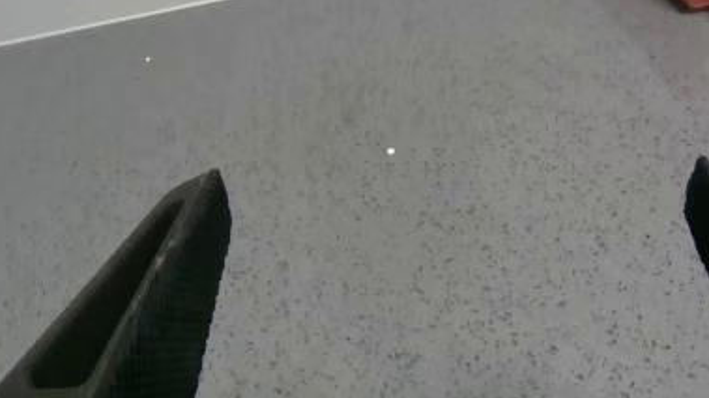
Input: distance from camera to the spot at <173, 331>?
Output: 3.7 in
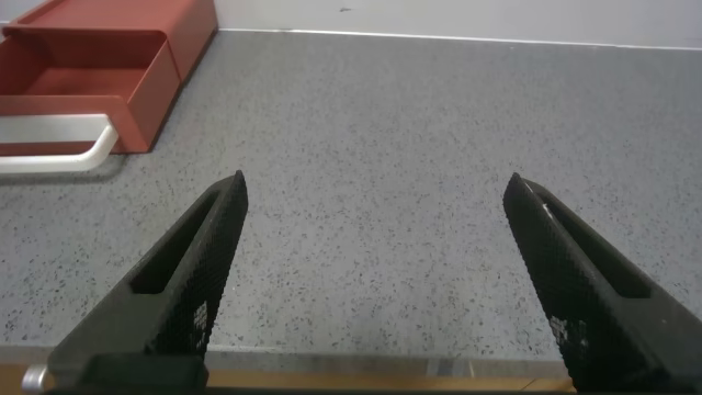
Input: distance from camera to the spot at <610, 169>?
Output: 15.6 in
